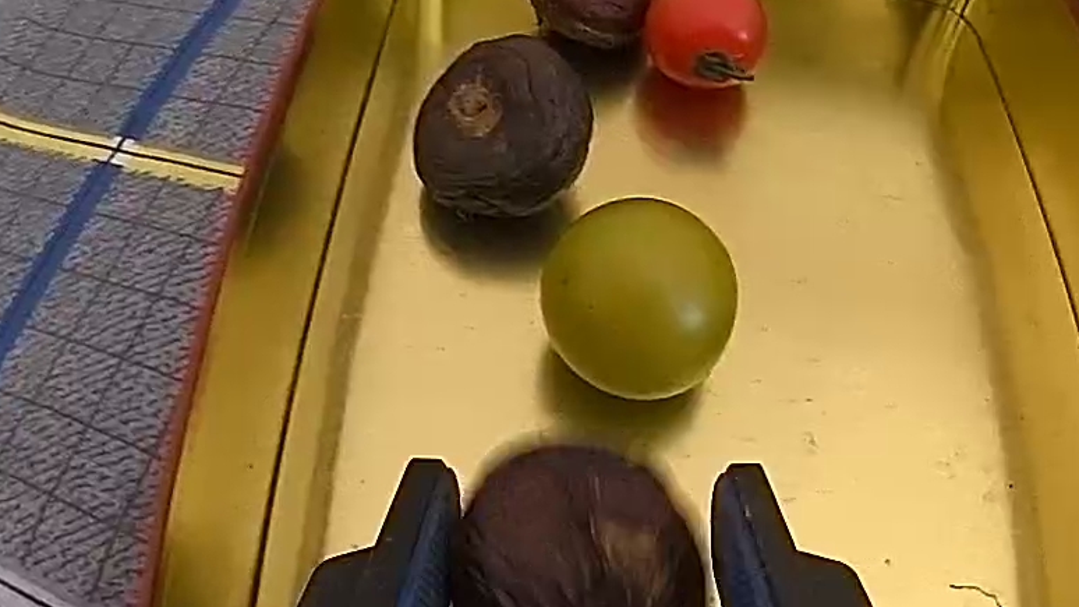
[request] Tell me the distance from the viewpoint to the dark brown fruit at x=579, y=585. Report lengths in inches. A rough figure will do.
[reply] Approximately 4 in
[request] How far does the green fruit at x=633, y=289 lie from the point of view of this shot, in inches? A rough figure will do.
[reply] Approximately 6 in
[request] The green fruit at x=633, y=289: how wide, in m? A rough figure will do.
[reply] Approximately 0.04 m
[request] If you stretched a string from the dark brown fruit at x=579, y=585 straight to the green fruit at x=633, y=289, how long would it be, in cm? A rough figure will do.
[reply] Approximately 6 cm
